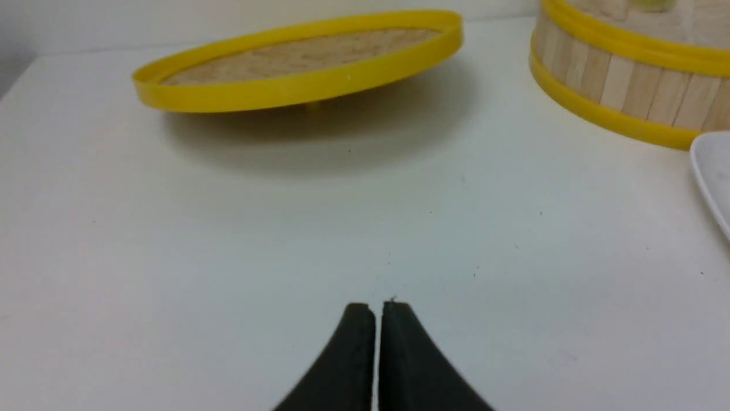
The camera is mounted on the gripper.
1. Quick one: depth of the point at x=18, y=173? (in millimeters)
387 mm
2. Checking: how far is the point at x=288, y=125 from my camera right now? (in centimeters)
42 cm
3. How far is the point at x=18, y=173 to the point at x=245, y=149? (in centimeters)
17 cm
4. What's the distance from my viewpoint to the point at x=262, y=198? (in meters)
0.35 m
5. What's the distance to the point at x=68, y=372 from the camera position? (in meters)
0.26 m
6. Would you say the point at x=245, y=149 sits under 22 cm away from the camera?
No
